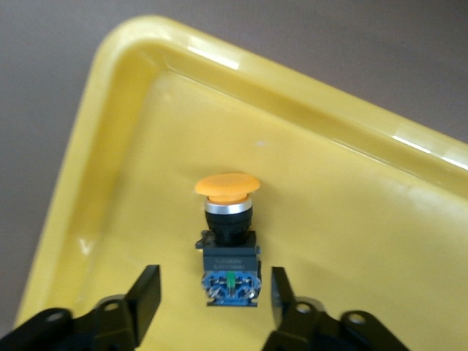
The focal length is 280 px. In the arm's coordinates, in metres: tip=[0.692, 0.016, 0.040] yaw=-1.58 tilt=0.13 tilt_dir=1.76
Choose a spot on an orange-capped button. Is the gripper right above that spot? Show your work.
Orange-capped button: at (228, 241)
Where the gripper would land: (220, 270)
Error right in the image ~ 0.005 m
Error up in the image ~ 0.018 m
Image right, in the arm's axes = (cos(yaw), sin(yaw)) = (cos(-1.58), sin(-1.58)) = (-0.009, -1.000)
Image up, in the arm's axes = (-sin(yaw), cos(yaw)) = (1.000, -0.009)
Move = error right * image right + error up * image up = 0.005 * (-0.009, -1.000) + 0.018 * (1.000, -0.009) = (0.018, -0.005) m
Goal = tip + move = (0.692, 0.016) + (0.018, -0.005) = (0.710, 0.011) m
Distance to move = sqrt(0.018**2 + (-0.005)**2) = 0.019 m
Lined up (within 0.02 m)? 0.019 < 0.02, so yes
